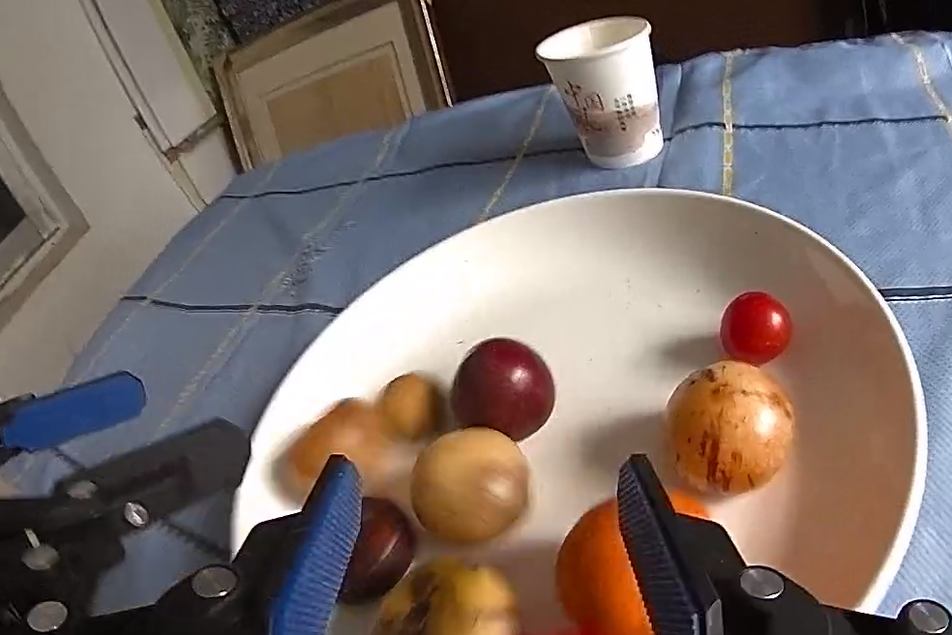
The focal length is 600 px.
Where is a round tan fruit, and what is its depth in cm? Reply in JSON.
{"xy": [467, 484], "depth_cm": 18.7}
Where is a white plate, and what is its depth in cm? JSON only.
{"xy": [635, 278], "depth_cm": 27.4}
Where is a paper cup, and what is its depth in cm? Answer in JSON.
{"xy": [609, 93], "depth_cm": 33.5}
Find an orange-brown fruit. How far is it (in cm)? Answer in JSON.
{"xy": [343, 431], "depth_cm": 22.4}
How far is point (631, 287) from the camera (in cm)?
27.3
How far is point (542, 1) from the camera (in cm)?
108.6
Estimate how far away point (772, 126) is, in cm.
34.7
